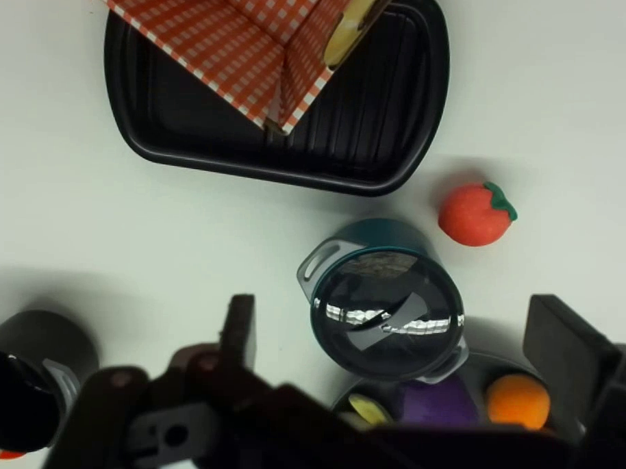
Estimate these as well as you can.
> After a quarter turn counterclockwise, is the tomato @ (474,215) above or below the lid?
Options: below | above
above
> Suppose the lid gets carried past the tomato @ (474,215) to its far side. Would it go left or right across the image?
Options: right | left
right
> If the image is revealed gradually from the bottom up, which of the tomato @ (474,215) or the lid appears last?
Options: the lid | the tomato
the tomato
